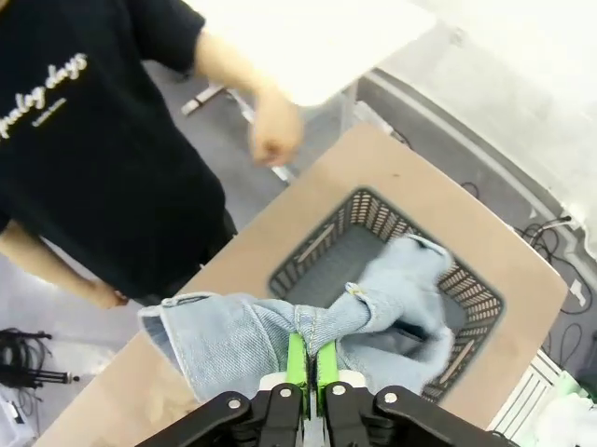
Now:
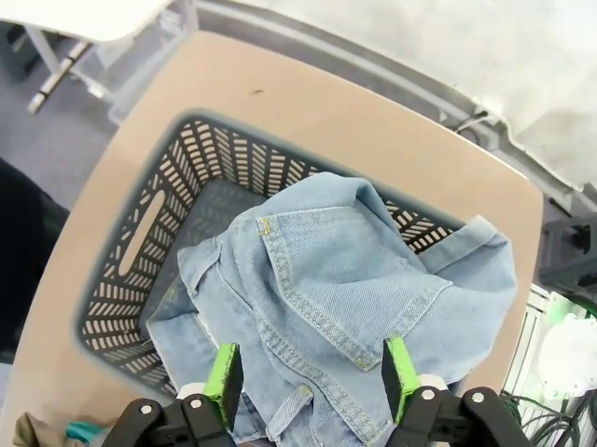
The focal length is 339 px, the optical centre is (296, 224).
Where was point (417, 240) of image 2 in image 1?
[465, 290]
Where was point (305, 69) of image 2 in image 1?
[428, 168]
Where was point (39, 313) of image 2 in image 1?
[215, 270]
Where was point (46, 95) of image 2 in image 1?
[200, 103]
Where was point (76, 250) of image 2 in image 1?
[257, 240]
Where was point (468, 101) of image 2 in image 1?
[557, 205]
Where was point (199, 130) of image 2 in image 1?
[363, 196]
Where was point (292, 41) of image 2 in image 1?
[422, 118]
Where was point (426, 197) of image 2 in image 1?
[482, 270]
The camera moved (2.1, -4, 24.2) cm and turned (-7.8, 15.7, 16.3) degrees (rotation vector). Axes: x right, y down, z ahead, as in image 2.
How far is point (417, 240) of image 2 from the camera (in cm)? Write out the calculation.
Same point in image 1: (465, 290)
Lens distortion: too large to triangulate
Depth ≈ 31.2 cm
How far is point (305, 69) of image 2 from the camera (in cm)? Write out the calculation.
Same point in image 1: (428, 168)
Lens distortion: too large to triangulate
Depth ≈ 42.3 cm
